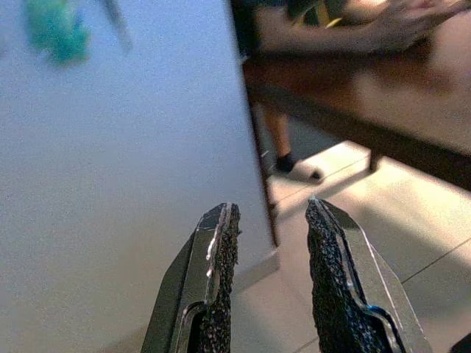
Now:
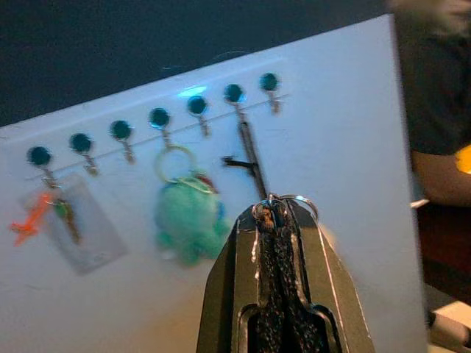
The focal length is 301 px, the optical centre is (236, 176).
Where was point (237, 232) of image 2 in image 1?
on the gripper
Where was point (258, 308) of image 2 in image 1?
on the gripper
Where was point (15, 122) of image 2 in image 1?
out of view
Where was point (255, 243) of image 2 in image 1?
on the gripper
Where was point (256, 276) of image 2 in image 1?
on the gripper
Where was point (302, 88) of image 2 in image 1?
out of view
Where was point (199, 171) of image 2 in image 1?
out of view
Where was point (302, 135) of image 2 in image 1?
out of view
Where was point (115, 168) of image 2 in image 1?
out of view
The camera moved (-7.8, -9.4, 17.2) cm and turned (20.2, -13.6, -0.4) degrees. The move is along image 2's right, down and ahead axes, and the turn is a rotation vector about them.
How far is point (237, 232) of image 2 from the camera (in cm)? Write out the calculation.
Same point in image 1: it moves with the camera, so can't triangulate
Estimated depth: about 8.4 cm
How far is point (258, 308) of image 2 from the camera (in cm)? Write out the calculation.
Same point in image 1: it moves with the camera, so can't triangulate
Estimated depth: about 6.7 cm
